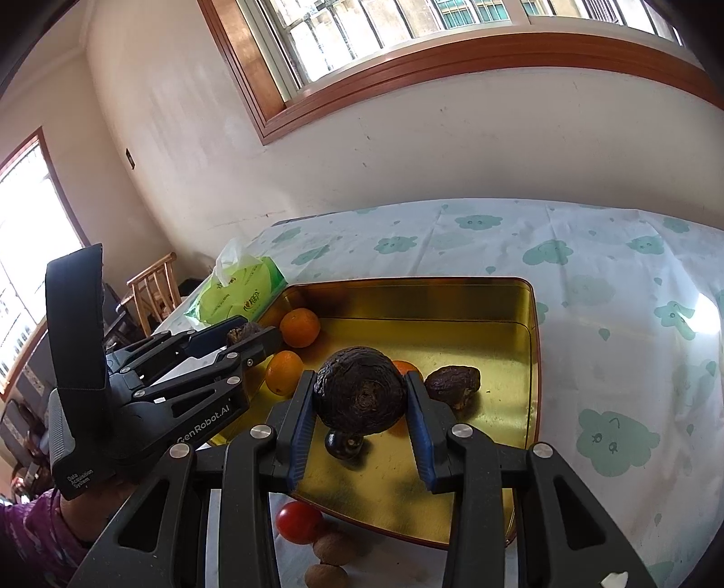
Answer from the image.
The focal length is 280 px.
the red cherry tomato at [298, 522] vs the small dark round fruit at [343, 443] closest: red cherry tomato
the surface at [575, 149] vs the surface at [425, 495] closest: surface at [425, 495]
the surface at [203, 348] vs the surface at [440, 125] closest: surface at [203, 348]
